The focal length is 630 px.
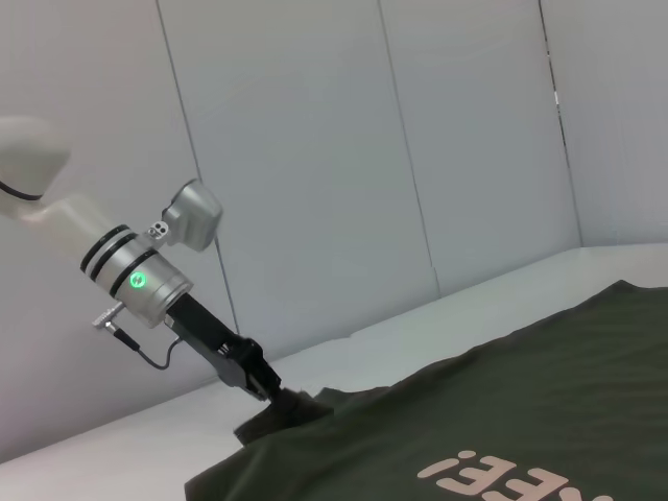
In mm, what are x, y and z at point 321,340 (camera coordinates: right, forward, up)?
(-29, 1003, -139)

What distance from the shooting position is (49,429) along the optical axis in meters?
0.80

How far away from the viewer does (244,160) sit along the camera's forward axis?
0.95m

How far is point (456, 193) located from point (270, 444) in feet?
2.39

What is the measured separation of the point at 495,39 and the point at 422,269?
1.540 feet

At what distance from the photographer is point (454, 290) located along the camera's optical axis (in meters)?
1.16

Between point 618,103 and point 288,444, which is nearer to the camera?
point 288,444

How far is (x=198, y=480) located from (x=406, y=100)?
786mm

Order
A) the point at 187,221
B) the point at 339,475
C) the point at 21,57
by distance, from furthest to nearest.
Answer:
the point at 21,57, the point at 187,221, the point at 339,475

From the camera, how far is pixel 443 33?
1.15 m

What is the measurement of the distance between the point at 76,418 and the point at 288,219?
0.40 meters

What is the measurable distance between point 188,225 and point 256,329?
33.5 centimetres

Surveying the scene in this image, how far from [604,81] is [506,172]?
23.9 centimetres

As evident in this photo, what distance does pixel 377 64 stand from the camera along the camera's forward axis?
1.08 metres

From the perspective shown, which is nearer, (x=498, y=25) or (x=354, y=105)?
(x=354, y=105)

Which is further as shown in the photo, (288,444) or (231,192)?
(231,192)

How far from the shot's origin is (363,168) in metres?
1.06

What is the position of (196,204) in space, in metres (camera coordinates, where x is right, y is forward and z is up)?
(-0.143, 0.633, 0.049)

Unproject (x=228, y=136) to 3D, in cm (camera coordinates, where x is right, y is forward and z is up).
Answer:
(-16.7, 94.1, 17.4)

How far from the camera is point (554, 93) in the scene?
127.8 centimetres

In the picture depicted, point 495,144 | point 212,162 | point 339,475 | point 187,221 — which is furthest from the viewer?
point 495,144

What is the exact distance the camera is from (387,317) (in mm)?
1075

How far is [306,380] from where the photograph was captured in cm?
79.9
